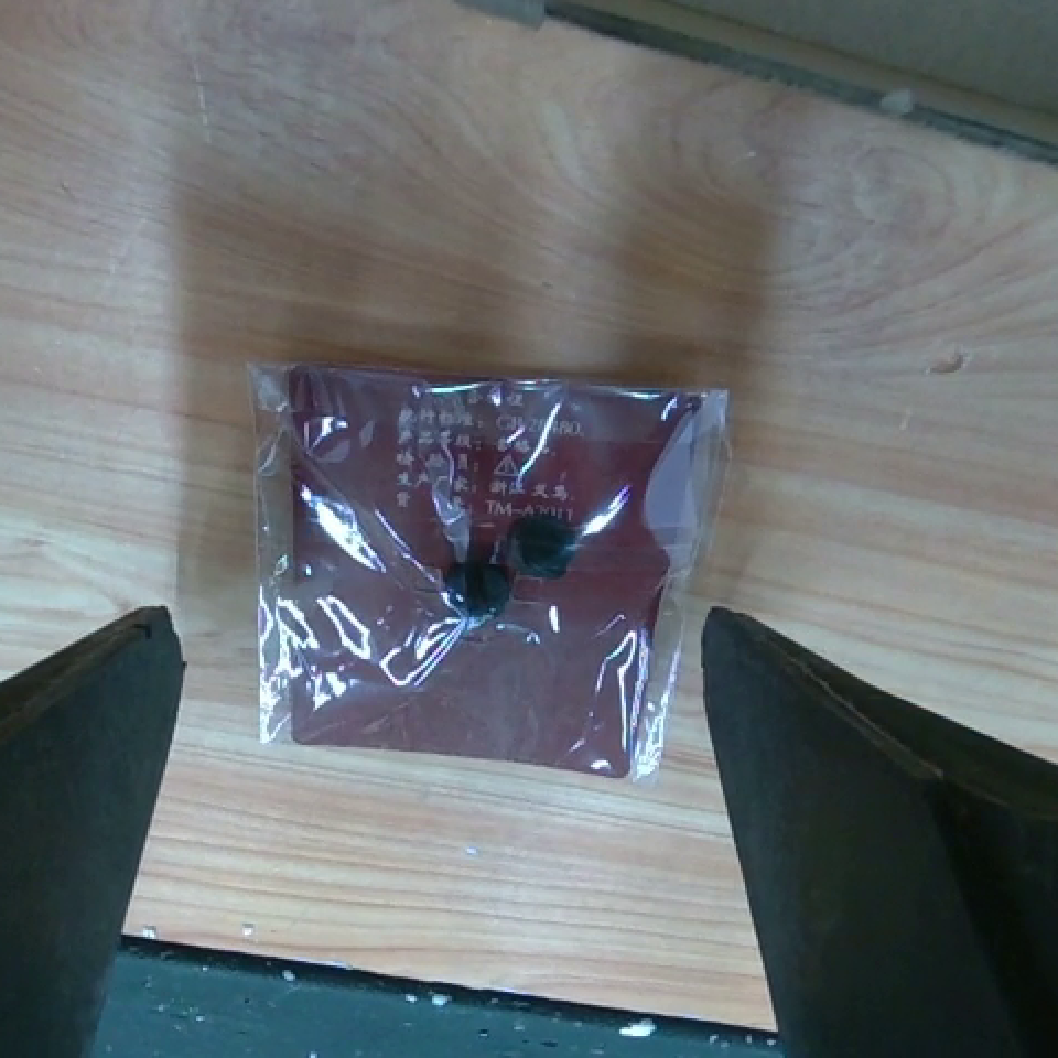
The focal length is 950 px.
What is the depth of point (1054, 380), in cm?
13.4
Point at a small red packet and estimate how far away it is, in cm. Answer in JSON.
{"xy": [488, 508], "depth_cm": 14.3}
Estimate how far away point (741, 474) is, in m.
0.143
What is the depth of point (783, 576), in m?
0.150
